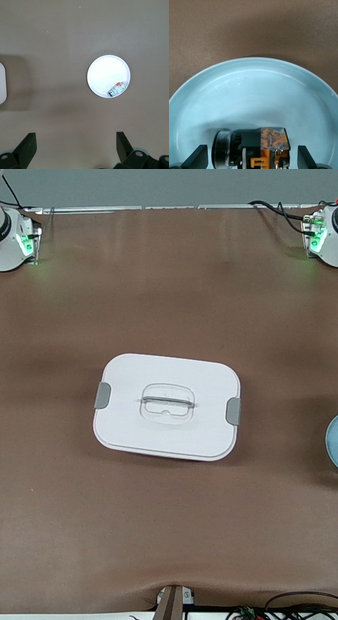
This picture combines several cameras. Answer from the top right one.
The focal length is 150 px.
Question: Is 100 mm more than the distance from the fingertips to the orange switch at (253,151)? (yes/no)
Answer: Yes.

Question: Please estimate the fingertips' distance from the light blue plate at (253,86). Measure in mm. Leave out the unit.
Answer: 76

